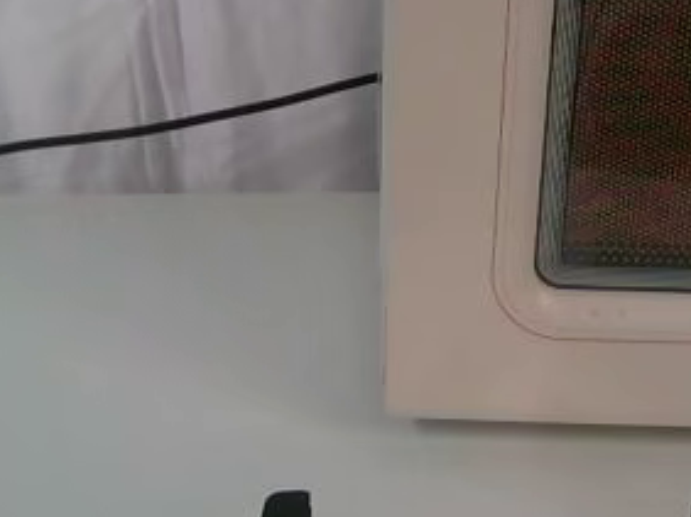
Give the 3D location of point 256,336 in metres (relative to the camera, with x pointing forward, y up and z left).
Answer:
(0.485, -0.037, 0.043)

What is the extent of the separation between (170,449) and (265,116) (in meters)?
0.33

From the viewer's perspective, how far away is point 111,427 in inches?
16.88

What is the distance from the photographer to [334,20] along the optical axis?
26.08 inches

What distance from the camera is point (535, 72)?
0.32 metres

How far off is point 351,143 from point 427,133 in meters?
0.37

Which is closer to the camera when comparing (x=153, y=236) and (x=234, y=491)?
(x=234, y=491)

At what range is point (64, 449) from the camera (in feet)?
1.37

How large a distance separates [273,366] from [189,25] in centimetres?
29.9

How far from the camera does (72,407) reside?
1.452 ft

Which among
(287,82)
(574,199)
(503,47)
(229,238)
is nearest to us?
(503,47)

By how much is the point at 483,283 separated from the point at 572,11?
4.08 inches

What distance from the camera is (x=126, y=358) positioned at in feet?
1.55

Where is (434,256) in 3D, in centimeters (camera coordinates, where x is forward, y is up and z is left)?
(35.0, 0.1, -3.3)

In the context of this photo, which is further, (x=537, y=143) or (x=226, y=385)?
(x=226, y=385)

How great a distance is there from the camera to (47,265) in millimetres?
557

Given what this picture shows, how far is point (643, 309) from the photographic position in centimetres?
36.0

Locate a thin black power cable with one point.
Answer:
(47,143)
